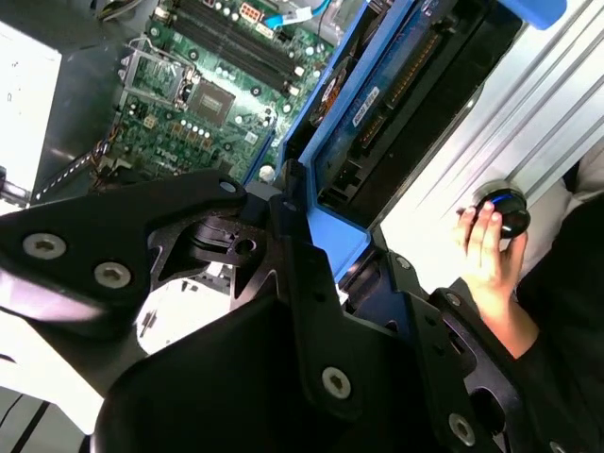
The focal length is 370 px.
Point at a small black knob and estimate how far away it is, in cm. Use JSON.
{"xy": [508, 200], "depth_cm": 46.4}
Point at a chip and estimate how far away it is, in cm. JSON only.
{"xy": [210, 103], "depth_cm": 42.1}
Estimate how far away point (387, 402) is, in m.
0.075
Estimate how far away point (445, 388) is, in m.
0.078
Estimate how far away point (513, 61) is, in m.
0.416
